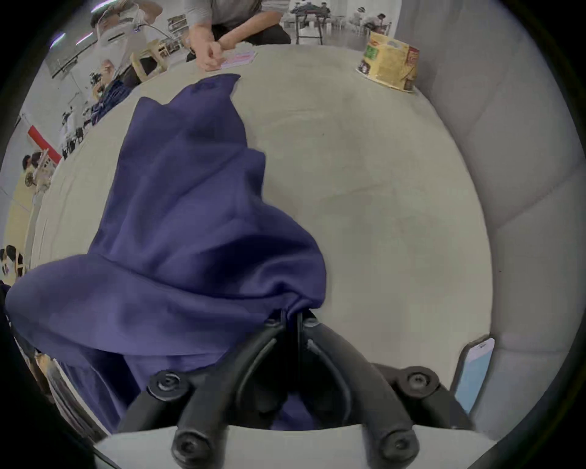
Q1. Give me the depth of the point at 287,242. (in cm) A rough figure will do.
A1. Roughly 12 centimetres

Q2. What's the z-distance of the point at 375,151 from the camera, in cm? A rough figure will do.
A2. Roughly 16 centimetres

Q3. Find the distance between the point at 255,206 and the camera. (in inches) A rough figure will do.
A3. Roughly 5 inches

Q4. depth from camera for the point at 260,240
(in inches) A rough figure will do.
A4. Roughly 5 inches

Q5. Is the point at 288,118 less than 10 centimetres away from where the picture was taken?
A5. No

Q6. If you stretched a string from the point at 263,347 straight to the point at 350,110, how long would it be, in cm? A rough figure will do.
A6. Roughly 26 centimetres

